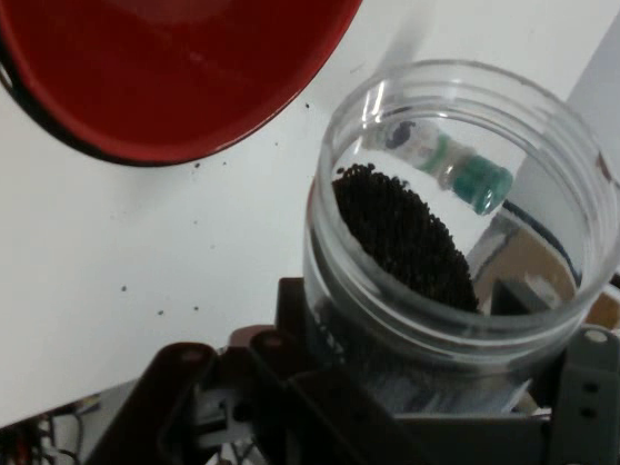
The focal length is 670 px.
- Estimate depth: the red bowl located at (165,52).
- Along the camera's viewing axis, the red bowl located at (165,52) is 0.238 m out.
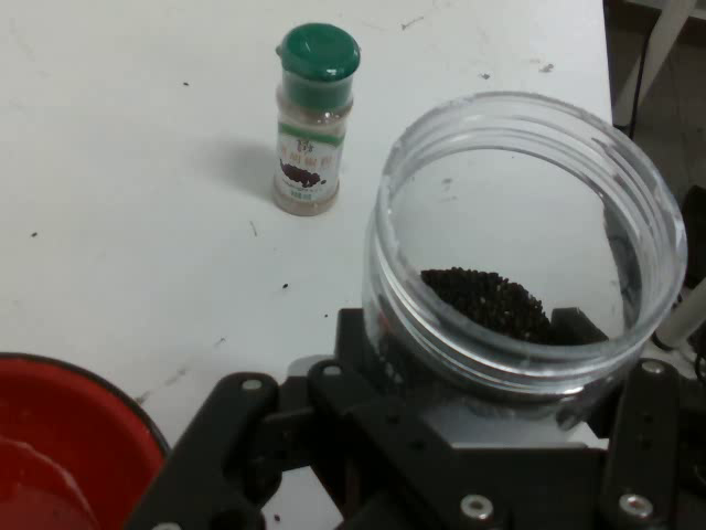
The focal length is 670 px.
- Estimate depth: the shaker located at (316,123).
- Along the camera's viewing axis, the shaker located at (316,123) is 0.321 m out.
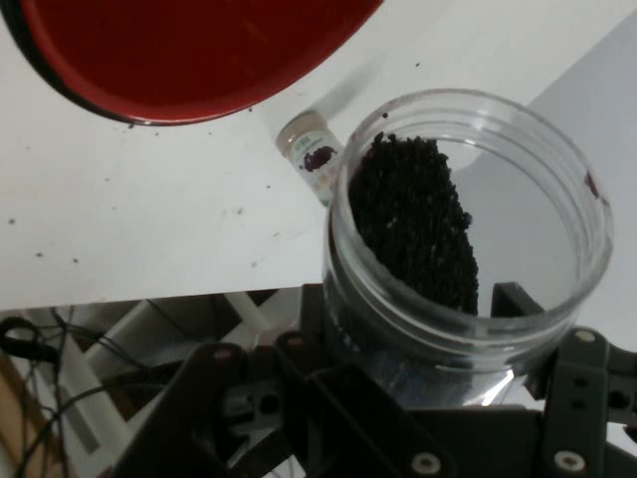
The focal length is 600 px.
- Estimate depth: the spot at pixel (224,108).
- Along the camera's viewing axis, the spot at pixel (224,108) is 0.223 m out.
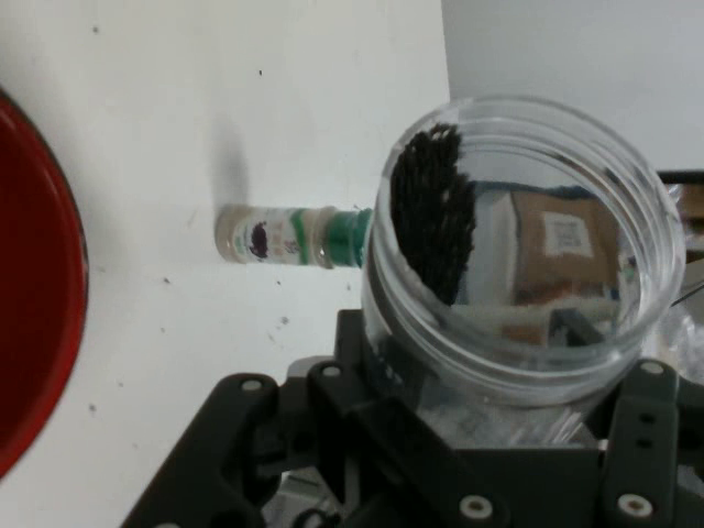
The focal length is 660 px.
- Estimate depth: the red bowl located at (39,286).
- Along the camera's viewing axis, the red bowl located at (39,286) is 0.256 m out.
